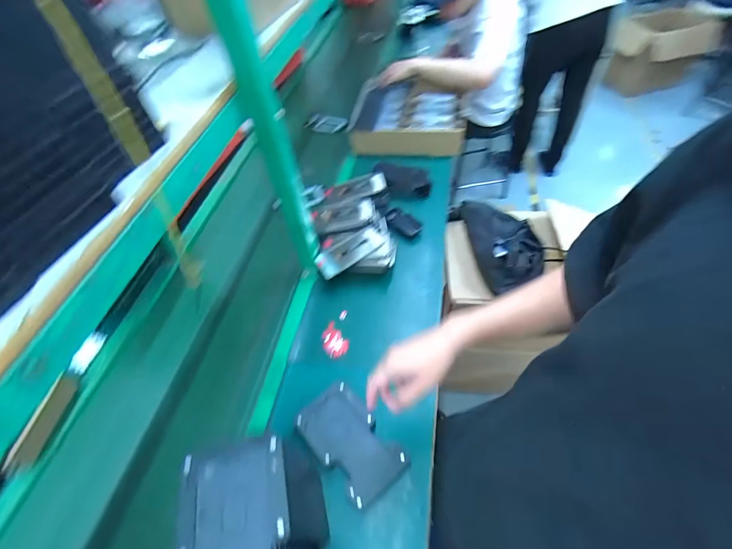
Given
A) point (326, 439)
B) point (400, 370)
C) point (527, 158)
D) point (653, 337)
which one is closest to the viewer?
point (653, 337)

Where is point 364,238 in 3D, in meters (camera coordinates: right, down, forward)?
(-0.004, -0.086, 0.832)

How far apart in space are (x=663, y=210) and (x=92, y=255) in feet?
1.62

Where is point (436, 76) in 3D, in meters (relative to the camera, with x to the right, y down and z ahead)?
(0.244, -0.690, 1.218)

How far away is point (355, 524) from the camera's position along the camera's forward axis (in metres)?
0.55

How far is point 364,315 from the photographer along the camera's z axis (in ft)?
2.55

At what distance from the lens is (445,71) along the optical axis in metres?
1.21

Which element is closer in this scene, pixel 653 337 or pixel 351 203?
pixel 653 337

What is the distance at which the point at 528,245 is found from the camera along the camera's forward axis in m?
0.84

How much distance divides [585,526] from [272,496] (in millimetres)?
279

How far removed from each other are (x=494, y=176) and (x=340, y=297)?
6.256ft

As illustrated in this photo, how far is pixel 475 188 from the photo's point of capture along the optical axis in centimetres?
209.5

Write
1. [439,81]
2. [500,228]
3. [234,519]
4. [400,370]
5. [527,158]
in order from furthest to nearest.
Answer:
[527,158]
[439,81]
[500,228]
[400,370]
[234,519]

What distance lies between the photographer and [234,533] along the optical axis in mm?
342

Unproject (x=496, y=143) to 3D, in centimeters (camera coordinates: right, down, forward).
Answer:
(84.4, -85.1, 226.3)

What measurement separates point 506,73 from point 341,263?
1213 millimetres

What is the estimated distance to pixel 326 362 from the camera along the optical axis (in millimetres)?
724

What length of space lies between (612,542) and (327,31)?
1893 millimetres

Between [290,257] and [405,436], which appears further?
[290,257]

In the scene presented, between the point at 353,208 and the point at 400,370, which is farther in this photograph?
the point at 353,208

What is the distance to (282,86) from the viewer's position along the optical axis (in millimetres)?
1413

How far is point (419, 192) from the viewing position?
1.00 m

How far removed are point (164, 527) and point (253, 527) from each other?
0.42 meters
